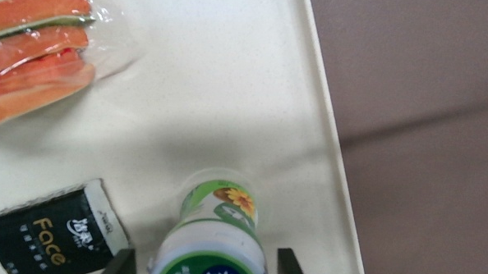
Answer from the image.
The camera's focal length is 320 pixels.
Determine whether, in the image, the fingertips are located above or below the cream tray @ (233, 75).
below

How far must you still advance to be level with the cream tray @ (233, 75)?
0.051 m

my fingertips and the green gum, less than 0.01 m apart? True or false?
false

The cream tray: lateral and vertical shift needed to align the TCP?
right: 0.012 m / up: 0.092 m

